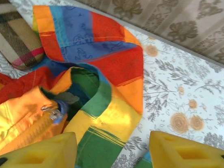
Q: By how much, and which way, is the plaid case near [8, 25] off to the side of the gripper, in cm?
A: left by 15.8
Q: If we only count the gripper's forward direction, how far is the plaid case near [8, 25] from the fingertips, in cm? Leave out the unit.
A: 18.6
